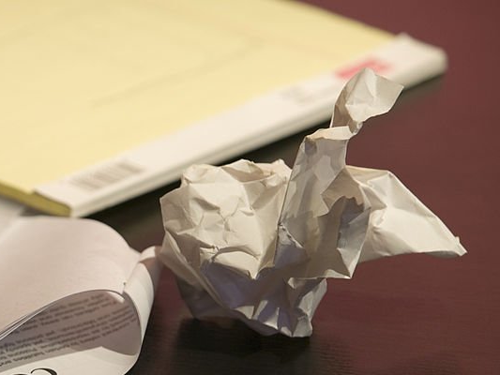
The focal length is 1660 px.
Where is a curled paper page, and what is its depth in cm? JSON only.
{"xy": [293, 222], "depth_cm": 63.7}
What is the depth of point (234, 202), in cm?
65.0
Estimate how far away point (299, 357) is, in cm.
66.0
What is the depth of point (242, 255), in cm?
64.4
